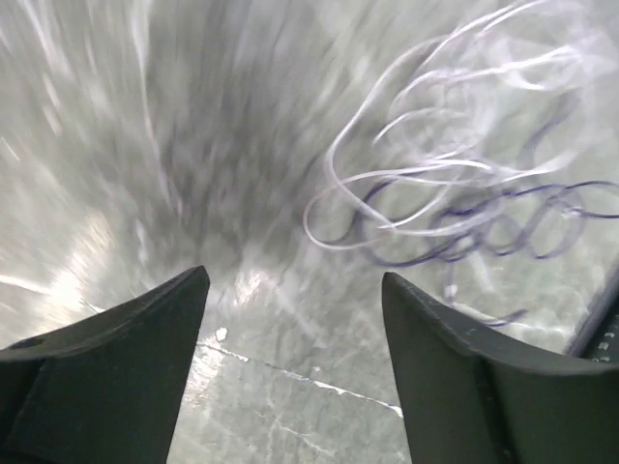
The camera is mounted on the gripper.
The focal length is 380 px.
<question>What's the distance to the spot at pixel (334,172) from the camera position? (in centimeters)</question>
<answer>It's 19.5 centimeters away.</answer>
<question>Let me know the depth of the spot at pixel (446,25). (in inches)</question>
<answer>The spot at pixel (446,25) sits about 7.7 inches away.</answer>
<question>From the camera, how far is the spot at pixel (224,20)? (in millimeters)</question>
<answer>About 162 millimeters from the camera.</answer>
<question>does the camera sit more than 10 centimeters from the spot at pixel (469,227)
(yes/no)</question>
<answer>yes</answer>
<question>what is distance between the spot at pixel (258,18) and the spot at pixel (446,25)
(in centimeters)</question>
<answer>Close to 10.0 centimeters.</answer>
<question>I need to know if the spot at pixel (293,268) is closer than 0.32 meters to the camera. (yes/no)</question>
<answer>yes</answer>
